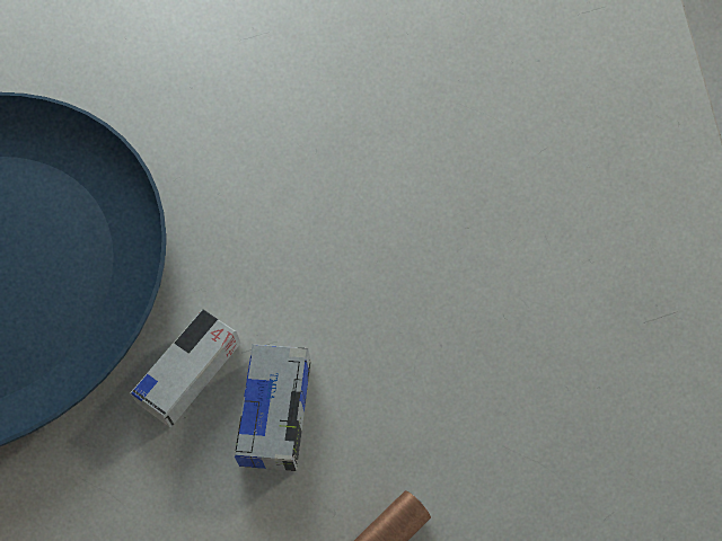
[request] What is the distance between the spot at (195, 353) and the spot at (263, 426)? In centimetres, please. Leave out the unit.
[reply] 5.6
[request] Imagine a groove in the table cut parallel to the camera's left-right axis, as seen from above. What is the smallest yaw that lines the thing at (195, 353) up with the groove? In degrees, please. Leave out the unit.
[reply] 54
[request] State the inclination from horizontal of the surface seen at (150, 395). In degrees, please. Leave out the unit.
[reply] 0
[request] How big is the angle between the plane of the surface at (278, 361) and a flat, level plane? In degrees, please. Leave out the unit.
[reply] 0
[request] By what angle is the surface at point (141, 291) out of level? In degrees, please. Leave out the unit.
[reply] 26
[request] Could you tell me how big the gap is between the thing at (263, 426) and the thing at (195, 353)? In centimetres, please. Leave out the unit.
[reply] 1.2
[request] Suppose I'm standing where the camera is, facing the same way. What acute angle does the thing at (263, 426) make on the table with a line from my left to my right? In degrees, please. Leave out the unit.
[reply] 84
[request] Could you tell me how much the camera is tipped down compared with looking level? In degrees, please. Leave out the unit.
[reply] 62
